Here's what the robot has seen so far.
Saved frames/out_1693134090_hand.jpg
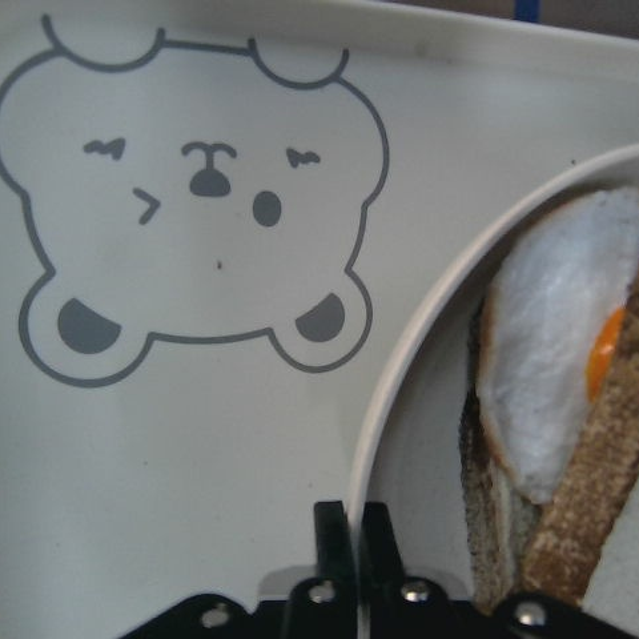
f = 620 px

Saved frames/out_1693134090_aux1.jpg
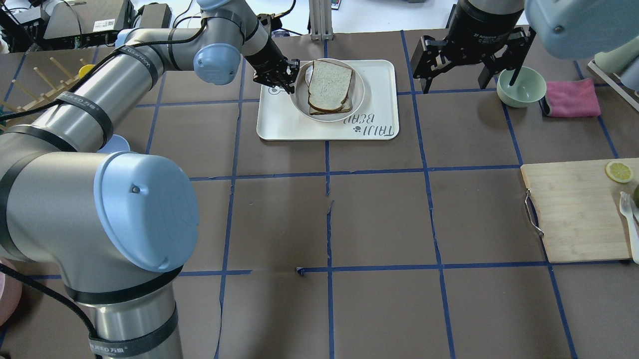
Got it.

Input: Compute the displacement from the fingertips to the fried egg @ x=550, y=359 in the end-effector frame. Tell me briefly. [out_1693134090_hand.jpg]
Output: Looks like 52 millimetres right, 47 millimetres up and 5 millimetres forward.
